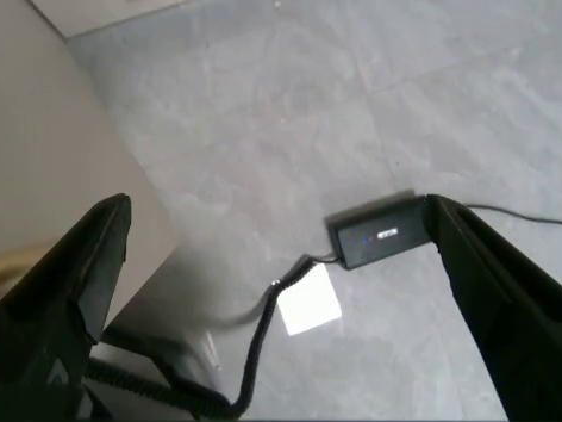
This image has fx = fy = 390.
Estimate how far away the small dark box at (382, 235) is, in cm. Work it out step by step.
Real size ≈ 9.9 cm
Edge pixels: (374, 207), (388, 255)
Size in the image = √((388 - 374)² + (255 - 207)²) = 50 px
Distance = focal length · real size / size in the image = 390 · 9.9 / 50 = 77.2 cm
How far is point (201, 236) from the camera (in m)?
0.768
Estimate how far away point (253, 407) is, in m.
0.816
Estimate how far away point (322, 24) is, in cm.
75.3
